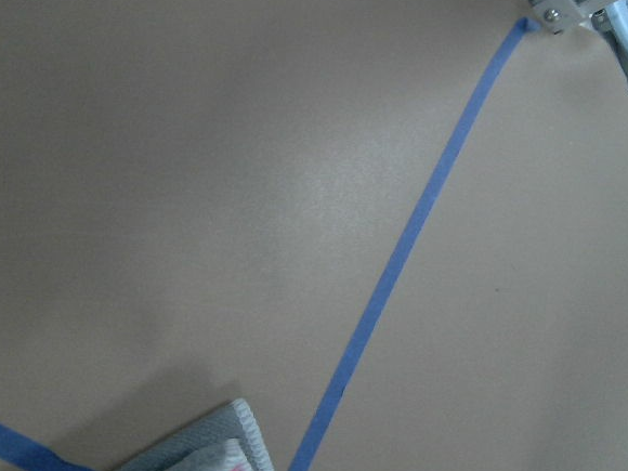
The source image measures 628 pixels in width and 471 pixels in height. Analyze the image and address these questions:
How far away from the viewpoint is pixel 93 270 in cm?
20.4

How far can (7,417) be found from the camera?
184 mm

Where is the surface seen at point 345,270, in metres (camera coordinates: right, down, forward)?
(0.017, 0.018, 0.262)

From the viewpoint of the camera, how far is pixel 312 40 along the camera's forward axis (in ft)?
0.871

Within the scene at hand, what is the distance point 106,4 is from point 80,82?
0.124ft

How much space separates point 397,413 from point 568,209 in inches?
7.66

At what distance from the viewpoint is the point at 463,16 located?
1.054 ft

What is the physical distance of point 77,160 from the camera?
0.671 ft

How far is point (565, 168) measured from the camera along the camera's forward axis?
14.06 inches

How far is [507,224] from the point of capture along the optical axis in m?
0.324

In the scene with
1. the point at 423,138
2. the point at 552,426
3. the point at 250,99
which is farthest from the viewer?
the point at 552,426

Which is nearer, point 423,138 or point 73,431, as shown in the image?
point 73,431

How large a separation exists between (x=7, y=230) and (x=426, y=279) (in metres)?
0.208

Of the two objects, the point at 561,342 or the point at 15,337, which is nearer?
the point at 15,337

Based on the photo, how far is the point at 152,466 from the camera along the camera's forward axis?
0.658ft

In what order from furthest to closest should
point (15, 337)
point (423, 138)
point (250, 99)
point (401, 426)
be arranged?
point (423, 138)
point (401, 426)
point (250, 99)
point (15, 337)

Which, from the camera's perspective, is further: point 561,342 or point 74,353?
point 561,342

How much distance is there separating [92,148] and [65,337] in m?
0.078

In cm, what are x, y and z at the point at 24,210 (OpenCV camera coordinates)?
(-11.3, -1.0, 19.3)

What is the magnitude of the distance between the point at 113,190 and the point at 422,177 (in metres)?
0.170

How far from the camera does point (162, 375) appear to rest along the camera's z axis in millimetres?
212

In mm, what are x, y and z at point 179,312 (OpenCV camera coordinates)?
(-59, 34, 219)

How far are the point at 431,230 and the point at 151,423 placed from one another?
0.180 metres
